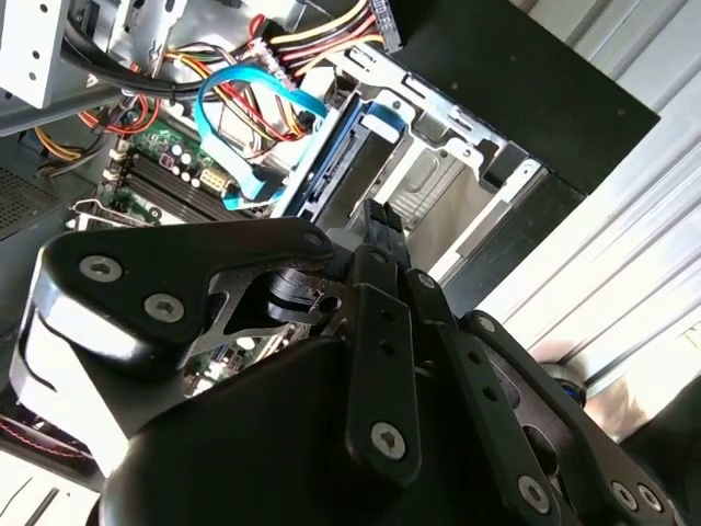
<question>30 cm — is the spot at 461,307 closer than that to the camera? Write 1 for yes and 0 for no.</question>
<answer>1</answer>
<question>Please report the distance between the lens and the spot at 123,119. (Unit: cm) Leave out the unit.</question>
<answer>33.2</answer>
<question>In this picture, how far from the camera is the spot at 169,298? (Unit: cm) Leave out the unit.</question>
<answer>7.6</answer>
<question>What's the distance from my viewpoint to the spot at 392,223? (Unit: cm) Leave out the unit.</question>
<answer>15.8</answer>
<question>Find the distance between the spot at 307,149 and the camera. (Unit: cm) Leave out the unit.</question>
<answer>20.7</answer>
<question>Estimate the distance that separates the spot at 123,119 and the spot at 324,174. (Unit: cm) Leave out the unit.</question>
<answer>21.8</answer>
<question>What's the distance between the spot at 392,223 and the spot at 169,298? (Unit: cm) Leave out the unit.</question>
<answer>9.8</answer>
